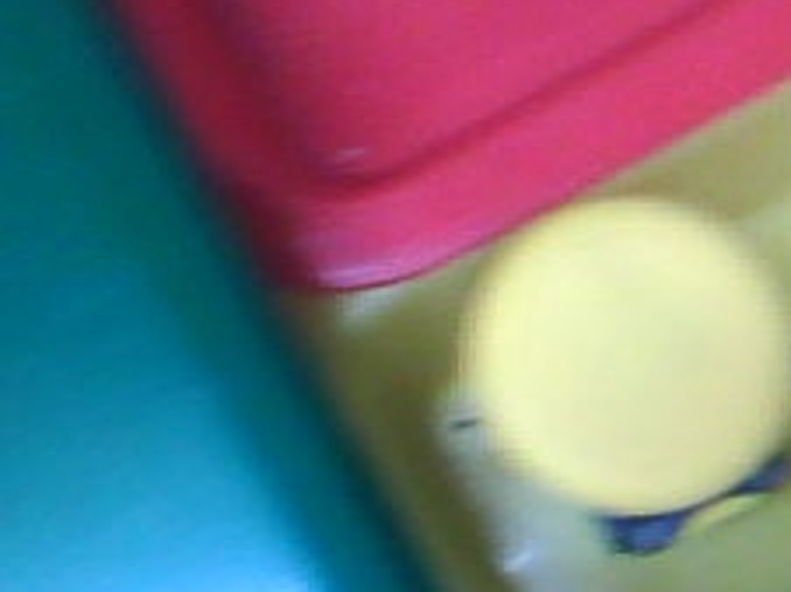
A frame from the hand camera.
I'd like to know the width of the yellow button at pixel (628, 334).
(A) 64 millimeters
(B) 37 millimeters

B

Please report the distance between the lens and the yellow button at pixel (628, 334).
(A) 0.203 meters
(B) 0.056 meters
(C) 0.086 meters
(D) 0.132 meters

A

